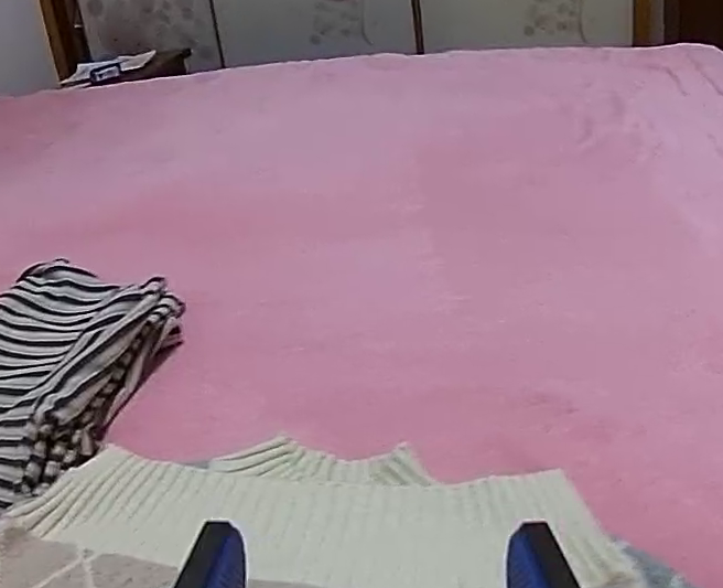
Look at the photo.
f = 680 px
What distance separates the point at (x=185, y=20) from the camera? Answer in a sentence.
From the lens, the point at (x=185, y=20) is about 224 cm away.
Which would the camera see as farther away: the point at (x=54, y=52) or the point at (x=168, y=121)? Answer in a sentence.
Out of the point at (x=54, y=52) and the point at (x=168, y=121), the one further from the camera is the point at (x=54, y=52).
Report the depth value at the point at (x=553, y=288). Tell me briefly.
The depth of the point at (x=553, y=288) is 61 cm.
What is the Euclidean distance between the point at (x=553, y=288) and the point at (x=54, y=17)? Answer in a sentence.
The straight-line distance between the point at (x=553, y=288) and the point at (x=54, y=17) is 242 cm.
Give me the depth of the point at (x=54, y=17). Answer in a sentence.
The distance between the lens and the point at (x=54, y=17) is 228 cm.
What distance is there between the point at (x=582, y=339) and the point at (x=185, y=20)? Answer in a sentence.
The actual distance between the point at (x=582, y=339) and the point at (x=185, y=20) is close to 214 cm.
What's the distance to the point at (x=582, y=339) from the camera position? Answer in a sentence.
The point at (x=582, y=339) has a depth from the camera of 54 cm.
